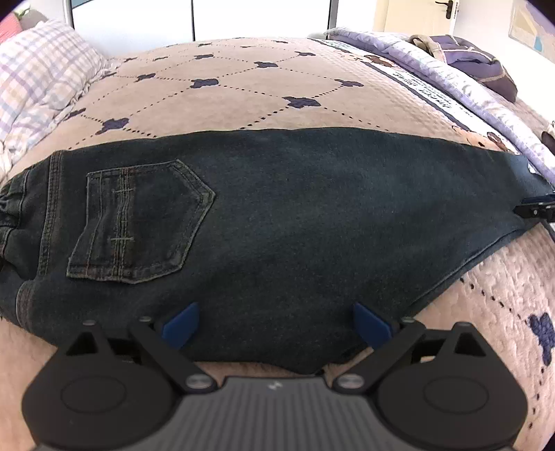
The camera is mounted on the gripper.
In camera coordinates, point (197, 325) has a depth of 0.14 metres.
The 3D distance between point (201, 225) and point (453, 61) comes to 1.01 metres.
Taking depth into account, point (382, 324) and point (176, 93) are 0.49 metres apart.
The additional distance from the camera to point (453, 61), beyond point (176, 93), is 0.17 metres.
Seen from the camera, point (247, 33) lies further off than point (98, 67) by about 0.64 metres.
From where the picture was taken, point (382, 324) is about 0.10 metres away.
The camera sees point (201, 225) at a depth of 0.18 metres.
